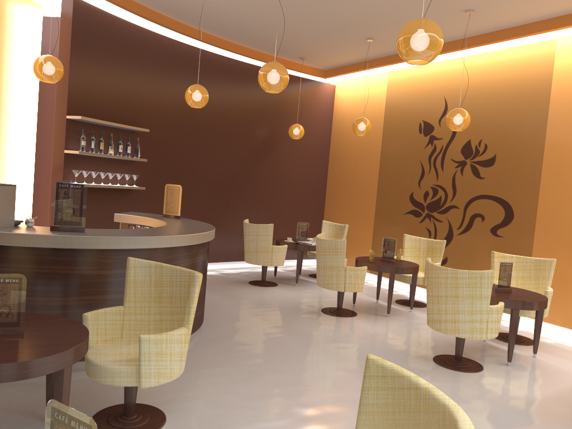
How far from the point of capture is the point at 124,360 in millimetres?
3048

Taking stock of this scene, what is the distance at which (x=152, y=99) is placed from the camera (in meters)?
7.74

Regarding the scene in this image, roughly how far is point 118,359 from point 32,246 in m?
1.26

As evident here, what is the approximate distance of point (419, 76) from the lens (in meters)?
8.56

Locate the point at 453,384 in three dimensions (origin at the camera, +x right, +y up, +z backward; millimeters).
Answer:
(1483, -1498, -4378)

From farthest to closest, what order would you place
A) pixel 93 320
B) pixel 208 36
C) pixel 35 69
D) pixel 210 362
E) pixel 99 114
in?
pixel 208 36
pixel 99 114
pixel 35 69
pixel 210 362
pixel 93 320

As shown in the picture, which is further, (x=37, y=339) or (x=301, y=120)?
(x=301, y=120)

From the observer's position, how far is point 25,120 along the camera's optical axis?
6.76 metres

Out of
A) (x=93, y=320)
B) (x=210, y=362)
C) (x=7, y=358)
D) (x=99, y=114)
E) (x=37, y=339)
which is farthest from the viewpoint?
(x=99, y=114)

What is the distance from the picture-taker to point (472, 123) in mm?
7647

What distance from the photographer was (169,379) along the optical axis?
10.0 feet

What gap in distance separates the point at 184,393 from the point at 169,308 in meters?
0.73

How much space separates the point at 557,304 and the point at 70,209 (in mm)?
5970

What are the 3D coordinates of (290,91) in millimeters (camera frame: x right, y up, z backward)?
(94, 2436, -9795)

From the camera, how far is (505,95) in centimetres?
720

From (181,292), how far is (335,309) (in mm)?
3560

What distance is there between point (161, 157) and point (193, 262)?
3.72 metres

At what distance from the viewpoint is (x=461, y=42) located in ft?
24.1

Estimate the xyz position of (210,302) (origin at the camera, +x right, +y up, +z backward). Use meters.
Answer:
(-1.00, -1.16, -6.53)

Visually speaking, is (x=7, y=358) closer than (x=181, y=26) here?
Yes

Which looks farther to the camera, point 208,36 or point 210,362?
point 208,36

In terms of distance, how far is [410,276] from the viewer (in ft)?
23.6

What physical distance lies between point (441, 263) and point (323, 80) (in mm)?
4946
